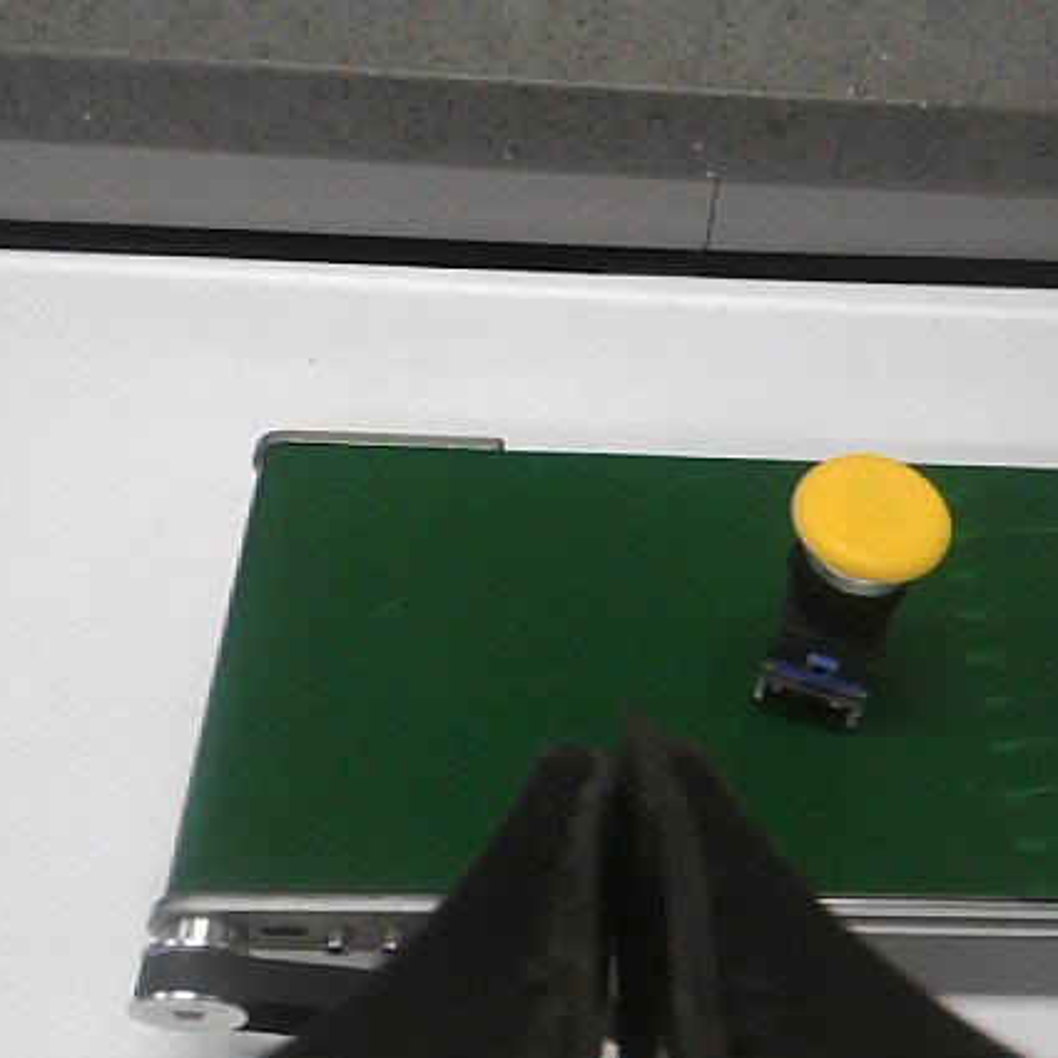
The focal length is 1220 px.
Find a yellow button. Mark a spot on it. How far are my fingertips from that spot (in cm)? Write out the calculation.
Where the fingertips would meet: at (605, 896), depth ≈ 11.6 cm
Yellow button: at (870, 516), depth ≈ 29.9 cm
Ahead = object depth − fingertip depth = 29.9 − 11.6 = 18.3 cm
Right of the fingertips ≈ 6.4 cm
Down from the fingertips ≈ -4.1 cm
Distance = √(ahead² + right² + down²) = √(18.3² + 6.4² + (-4.1)²) = 19.8 cm
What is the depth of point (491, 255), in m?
0.560
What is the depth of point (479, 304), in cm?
54.0
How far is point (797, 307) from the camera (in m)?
0.553
